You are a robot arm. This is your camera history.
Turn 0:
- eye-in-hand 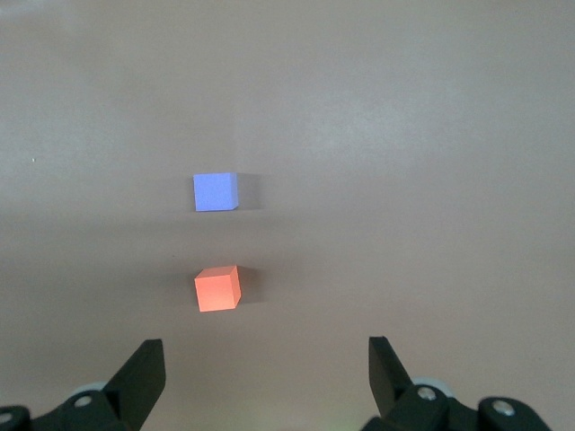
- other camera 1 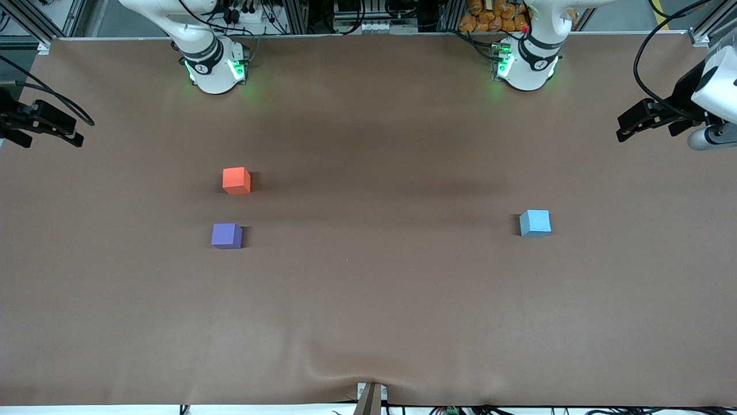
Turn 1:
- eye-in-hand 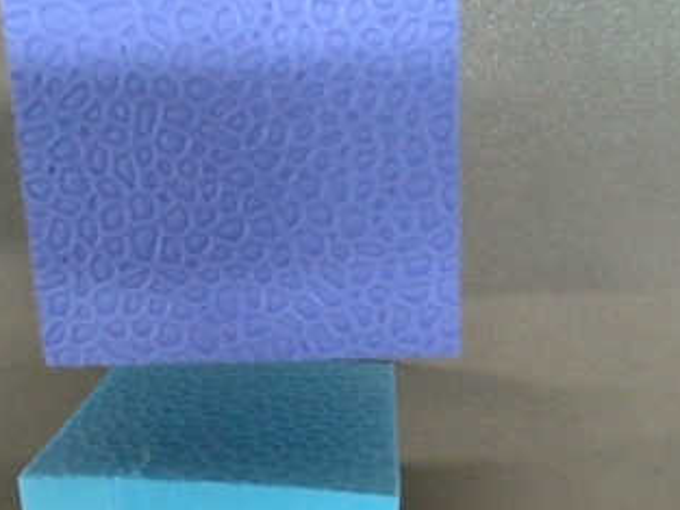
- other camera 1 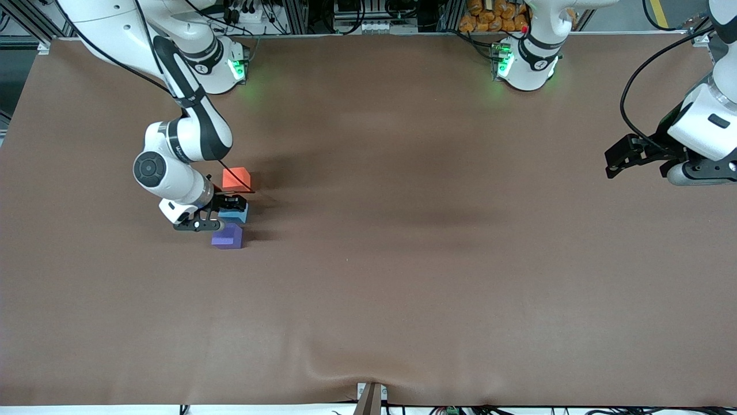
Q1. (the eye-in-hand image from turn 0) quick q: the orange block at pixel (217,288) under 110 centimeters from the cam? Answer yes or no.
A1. Yes

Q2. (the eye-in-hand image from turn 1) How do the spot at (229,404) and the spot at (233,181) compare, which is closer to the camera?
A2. The spot at (233,181)

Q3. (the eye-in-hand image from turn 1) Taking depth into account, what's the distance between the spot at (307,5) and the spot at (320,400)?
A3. 6.3 centimeters

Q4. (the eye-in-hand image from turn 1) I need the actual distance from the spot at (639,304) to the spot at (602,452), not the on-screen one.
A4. 3.4 centimeters

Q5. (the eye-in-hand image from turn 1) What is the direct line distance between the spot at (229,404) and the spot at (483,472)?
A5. 7.8 centimeters

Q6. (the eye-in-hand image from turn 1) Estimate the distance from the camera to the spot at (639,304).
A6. 17.9 centimeters

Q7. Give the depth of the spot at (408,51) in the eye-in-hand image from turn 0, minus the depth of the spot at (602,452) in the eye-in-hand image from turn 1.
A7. 38.8 centimeters

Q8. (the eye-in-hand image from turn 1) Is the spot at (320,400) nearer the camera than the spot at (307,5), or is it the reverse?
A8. The spot at (307,5)

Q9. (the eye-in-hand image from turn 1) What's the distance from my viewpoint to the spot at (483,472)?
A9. 18.8 centimeters

